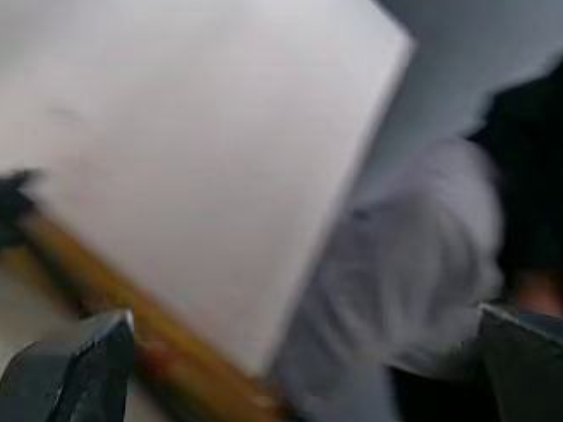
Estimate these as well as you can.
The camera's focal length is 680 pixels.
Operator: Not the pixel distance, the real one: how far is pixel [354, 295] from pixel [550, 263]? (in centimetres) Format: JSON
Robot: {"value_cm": 25.3}
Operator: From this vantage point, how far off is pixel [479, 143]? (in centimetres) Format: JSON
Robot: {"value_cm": 92.6}
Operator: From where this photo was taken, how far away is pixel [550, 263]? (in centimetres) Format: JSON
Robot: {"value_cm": 86.7}
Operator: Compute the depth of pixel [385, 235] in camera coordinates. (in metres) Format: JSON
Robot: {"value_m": 0.838}
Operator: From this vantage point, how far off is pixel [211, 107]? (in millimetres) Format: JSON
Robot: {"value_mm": 392}
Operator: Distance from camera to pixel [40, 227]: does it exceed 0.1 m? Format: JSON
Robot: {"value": true}
